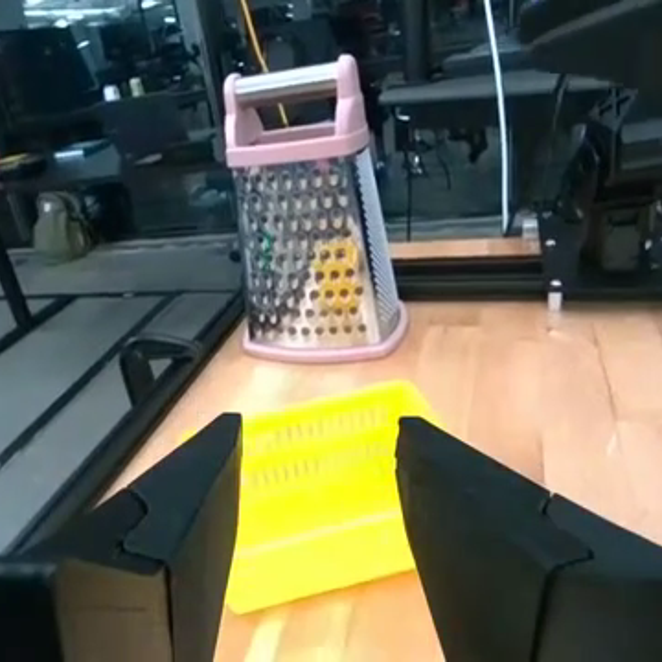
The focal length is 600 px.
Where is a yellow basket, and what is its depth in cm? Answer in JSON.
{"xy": [322, 536], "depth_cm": 28.4}
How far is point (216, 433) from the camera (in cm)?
9.6
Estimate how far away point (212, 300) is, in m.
2.756
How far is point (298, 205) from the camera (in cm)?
49.4
